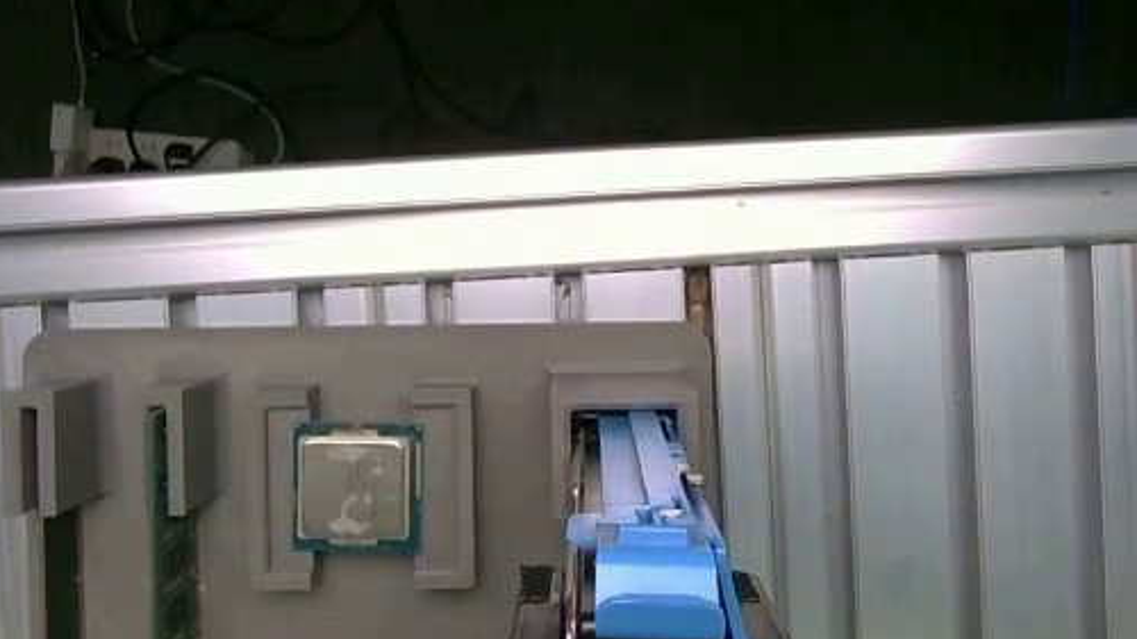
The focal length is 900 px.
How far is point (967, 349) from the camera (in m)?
0.28
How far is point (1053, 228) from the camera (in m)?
0.28
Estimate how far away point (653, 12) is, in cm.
110.3
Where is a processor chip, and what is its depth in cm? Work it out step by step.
Pixel: (355, 471)
Edges: (358, 426), (358, 551)
Size in the image = 551 - 426 = 125 px
Physical size ≈ 3.6 cm
Depth = focal length × physical size / size in the image = 900 × 3.6 / 125 = 25.9 cm
